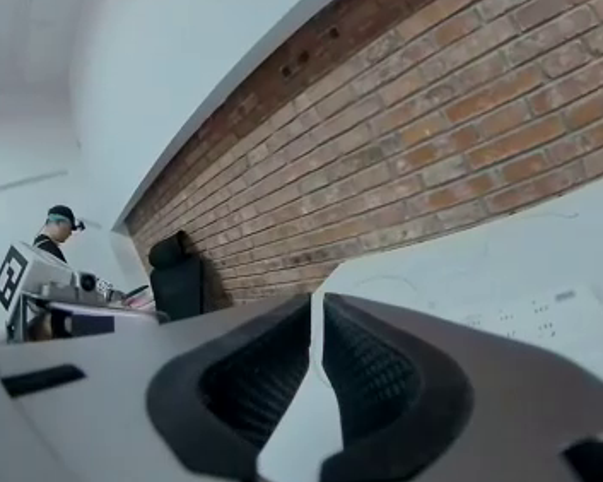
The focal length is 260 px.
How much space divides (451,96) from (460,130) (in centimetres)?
8.3

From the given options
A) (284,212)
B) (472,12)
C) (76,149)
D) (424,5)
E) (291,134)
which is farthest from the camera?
(76,149)

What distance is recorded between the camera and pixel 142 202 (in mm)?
1771

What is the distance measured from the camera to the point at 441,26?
40.1 centimetres

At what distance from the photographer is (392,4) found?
42.9 cm

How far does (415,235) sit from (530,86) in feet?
1.524

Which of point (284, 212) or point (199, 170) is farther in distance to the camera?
point (199, 170)

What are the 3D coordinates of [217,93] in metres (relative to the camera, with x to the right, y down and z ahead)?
(-0.286, -0.474, 0.734)

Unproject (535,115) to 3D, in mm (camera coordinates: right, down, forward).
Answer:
(508, -237, 387)

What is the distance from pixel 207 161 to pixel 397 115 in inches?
33.50

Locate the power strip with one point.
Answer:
(552,315)

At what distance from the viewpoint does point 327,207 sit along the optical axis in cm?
81.3

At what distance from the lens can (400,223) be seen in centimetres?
69.2

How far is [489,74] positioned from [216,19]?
2.545 ft

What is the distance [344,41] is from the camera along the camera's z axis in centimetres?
54.1

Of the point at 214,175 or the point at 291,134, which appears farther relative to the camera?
the point at 214,175

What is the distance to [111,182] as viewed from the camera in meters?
1.658

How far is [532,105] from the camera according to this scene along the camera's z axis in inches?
14.99
